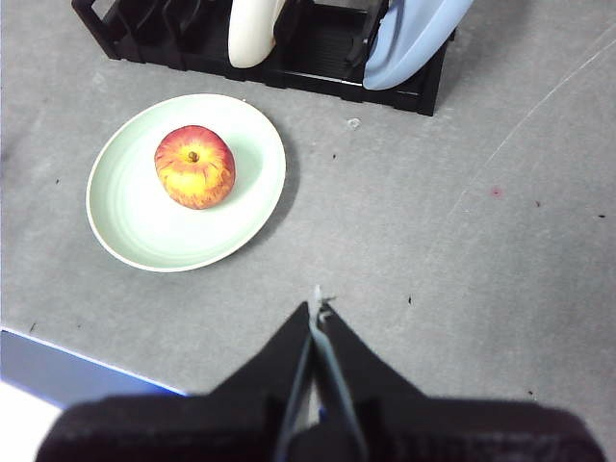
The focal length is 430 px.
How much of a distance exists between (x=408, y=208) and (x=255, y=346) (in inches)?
7.41

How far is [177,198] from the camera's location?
1.286 ft

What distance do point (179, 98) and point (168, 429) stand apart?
46.5cm

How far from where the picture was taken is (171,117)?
471 millimetres

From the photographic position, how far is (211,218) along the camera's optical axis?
43.1cm

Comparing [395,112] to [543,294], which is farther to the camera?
[395,112]

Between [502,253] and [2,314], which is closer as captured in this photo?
[502,253]

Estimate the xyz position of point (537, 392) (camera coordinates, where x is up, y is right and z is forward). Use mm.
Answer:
(-125, 170, 334)

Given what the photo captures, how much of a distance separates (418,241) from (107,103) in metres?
0.390

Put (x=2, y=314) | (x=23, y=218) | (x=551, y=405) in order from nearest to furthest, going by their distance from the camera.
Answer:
(x=551, y=405), (x=2, y=314), (x=23, y=218)

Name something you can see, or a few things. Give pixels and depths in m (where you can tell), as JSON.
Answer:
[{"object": "blue strip", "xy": [58, 370]}, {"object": "rack", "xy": [318, 53], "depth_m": 0.497}]

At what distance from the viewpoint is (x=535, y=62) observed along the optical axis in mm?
461

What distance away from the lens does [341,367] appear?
9.0 centimetres

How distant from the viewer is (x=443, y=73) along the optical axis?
1.541 ft

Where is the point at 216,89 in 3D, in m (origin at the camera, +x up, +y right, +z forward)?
(0.161, -0.115, 0.502)

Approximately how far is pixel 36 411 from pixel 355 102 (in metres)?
0.419

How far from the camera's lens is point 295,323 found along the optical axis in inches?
4.36

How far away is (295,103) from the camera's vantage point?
18.89 inches
